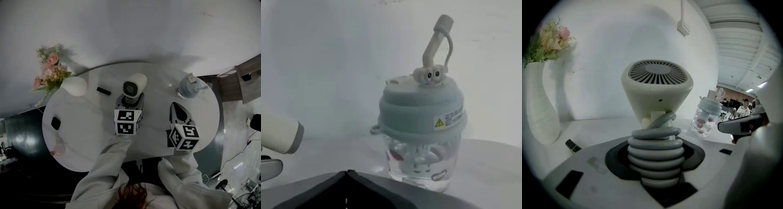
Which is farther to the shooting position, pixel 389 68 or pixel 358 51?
pixel 389 68

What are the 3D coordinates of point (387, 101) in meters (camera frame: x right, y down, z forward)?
(-0.004, -0.003, 0.128)

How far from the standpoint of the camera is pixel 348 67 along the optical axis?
30.9 centimetres

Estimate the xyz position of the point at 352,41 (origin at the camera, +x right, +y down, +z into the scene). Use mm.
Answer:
(-90, -158, 293)

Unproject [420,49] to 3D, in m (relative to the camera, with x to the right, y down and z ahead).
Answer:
(0.083, -0.144, 0.346)

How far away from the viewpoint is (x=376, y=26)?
0.299m

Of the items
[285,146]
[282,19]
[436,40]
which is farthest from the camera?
[282,19]

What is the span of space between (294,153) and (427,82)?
1.126ft

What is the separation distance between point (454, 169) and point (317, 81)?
1.149 ft

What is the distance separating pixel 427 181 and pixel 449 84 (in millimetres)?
100

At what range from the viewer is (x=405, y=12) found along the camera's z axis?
12.07 inches

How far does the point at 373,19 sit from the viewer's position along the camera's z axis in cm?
29.2

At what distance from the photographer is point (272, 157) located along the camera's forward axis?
23.7 centimetres

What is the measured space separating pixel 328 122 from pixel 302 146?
4.12 inches

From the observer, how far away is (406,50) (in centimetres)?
33.7

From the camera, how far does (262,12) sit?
0.621 feet

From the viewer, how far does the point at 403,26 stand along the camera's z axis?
0.317 metres

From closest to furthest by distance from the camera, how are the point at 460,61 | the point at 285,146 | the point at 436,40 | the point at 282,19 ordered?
the point at 436,40 < the point at 285,146 < the point at 282,19 < the point at 460,61

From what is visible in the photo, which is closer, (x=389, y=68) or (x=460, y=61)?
(x=389, y=68)

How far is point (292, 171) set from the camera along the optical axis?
7.98 inches

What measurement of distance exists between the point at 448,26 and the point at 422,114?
76mm

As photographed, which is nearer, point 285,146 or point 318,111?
point 285,146

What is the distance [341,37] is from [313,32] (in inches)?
2.94
